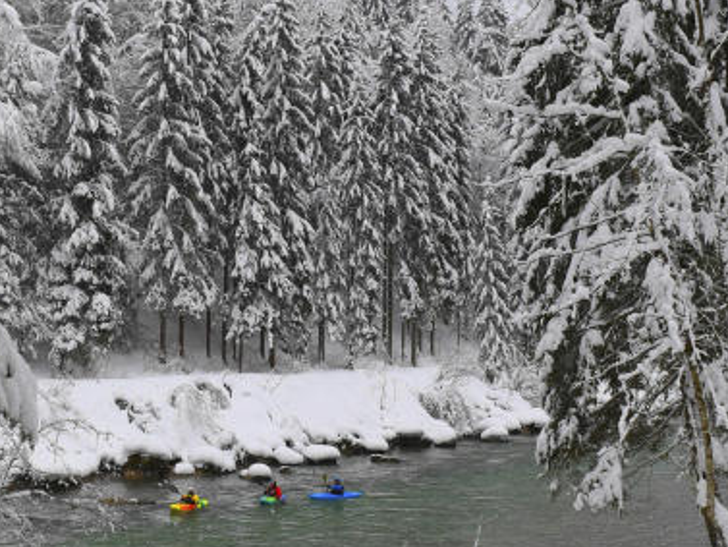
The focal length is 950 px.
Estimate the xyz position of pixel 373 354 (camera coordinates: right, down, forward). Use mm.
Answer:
(310, 3740, 44057)

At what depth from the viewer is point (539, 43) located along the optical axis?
15221mm

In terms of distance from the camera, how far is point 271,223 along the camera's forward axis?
37.8 meters

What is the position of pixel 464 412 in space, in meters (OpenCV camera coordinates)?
(3.67, 5.34, 37.15)

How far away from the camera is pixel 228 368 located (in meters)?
39.3

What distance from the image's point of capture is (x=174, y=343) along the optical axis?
43395 millimetres

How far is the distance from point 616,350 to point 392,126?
92.4ft

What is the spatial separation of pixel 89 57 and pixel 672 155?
881 inches

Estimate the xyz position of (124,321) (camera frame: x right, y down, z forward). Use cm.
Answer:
(-954, 189, 3697)

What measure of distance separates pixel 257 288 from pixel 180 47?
9.56 meters

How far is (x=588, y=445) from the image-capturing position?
15.3 m

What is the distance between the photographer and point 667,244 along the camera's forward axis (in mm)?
12815

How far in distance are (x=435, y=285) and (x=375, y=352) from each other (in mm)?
4133

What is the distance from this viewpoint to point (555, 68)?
49.5ft

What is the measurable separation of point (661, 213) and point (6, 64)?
9.58 m

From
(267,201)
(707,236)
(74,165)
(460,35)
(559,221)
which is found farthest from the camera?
(460,35)

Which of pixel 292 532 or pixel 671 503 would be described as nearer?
pixel 292 532

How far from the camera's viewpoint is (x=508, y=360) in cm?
4032

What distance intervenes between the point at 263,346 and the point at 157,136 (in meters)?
10.6

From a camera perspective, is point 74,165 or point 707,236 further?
point 74,165

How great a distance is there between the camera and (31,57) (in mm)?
16073

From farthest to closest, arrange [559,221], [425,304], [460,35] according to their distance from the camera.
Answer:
[460,35]
[425,304]
[559,221]

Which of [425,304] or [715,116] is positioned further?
[425,304]
